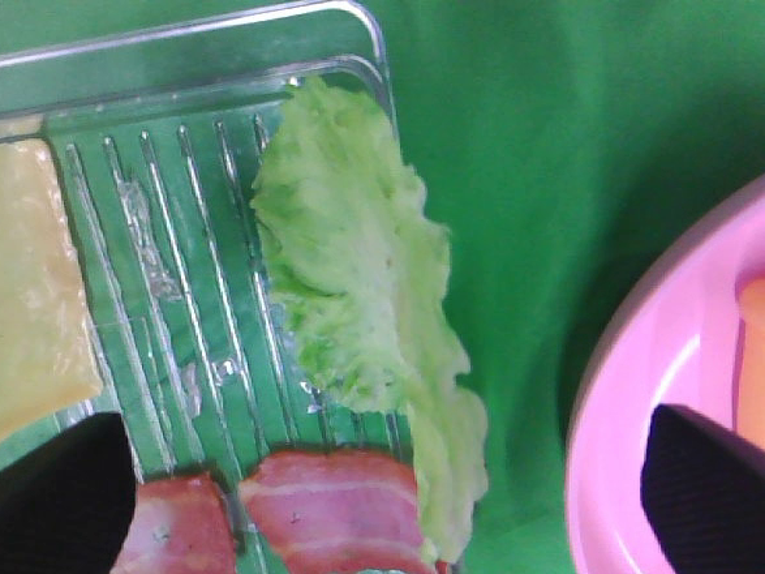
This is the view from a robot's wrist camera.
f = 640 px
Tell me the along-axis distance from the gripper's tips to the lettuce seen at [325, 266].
I'd say 7.7 centimetres.
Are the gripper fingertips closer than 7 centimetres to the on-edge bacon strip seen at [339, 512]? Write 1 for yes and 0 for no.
0
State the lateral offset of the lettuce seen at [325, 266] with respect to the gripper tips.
About 1.7 centimetres to the left, I think.
